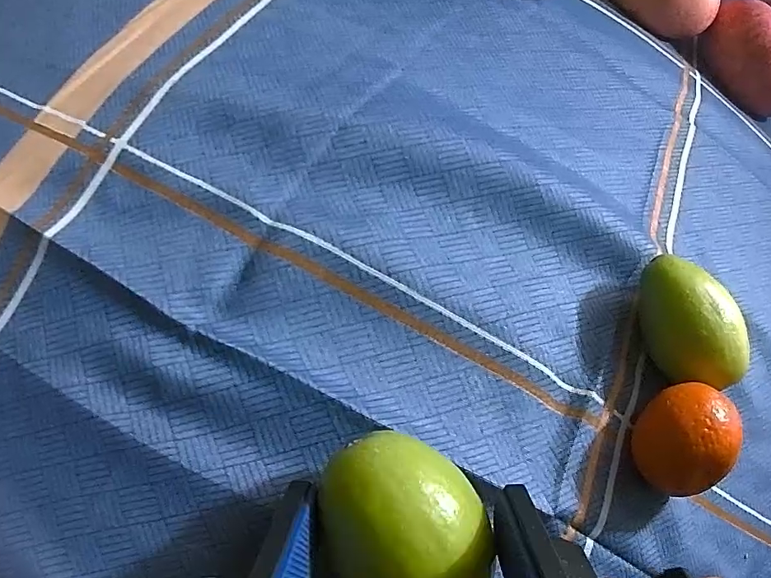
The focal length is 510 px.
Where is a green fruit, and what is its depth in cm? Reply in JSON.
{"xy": [408, 538], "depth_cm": 9.7}
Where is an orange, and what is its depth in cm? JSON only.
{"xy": [688, 430], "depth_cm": 13.6}
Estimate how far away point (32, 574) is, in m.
0.11
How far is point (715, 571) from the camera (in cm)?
16.0
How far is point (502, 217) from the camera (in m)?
0.17
